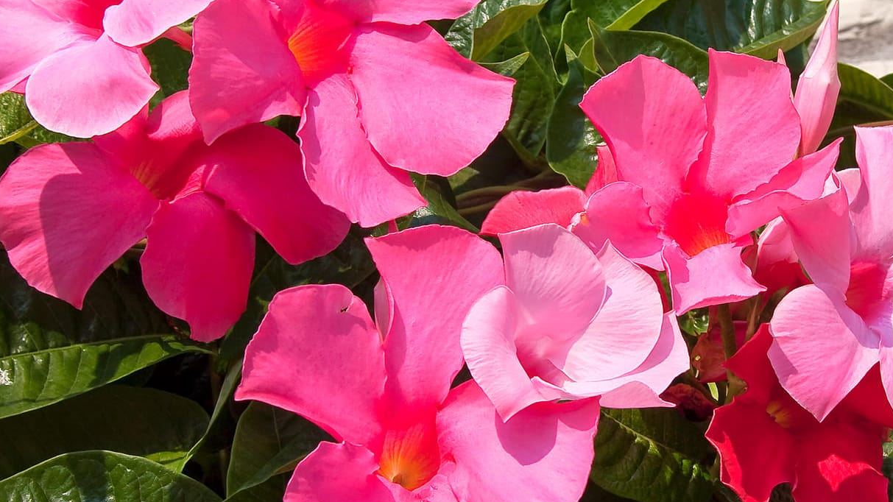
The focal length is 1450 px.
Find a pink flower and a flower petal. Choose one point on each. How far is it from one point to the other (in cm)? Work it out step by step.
Pink flower: at (347, 42), depth ≈ 35.1 cm
Flower petal: at (68, 216), depth ≈ 33.5 cm
Gap in the image plane ≈ 7.5 cm
Depth gap = 35.1 - 33.5 = 1.6 cm
Straight-line distance = √(gap in the image plane² + depth gap²) = √(7.5² + 1.6²) = 7.7 cm
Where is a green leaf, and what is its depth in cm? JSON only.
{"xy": [21, 450], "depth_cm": 37.4}
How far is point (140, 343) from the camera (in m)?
0.382
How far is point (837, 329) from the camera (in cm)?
32.8
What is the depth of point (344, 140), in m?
0.333
